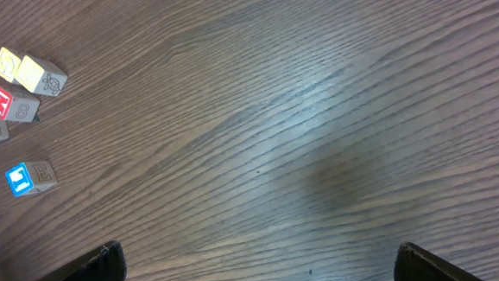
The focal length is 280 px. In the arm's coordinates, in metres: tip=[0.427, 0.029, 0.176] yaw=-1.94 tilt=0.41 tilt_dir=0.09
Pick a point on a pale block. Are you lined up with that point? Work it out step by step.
Pale block: at (41, 77)
Going straight down, the gripper lands at: (294, 179)
Error right in the image: about -0.271 m
Error up in the image: about 0.103 m
Image right, in the arm's axes = (cos(yaw), sin(yaw)) = (cos(-1.94), sin(-1.94)) = (-0.361, -0.933)
Image up, in the arm's axes = (-sin(yaw), cos(yaw)) = (0.933, -0.361)
Move = error right * image right + error up * image up = -0.271 * (-0.361, -0.933) + 0.103 * (0.933, -0.361) = (0.194, 0.216) m
Target = tip + move = (0.427, 0.029) + (0.194, 0.216) = (0.621, 0.245) m
Length of the move = sqrt(0.194^2 + 0.216^2) = 0.290 m
Lined up (within 0.02 m)? 0.290 >= 0.02, so no
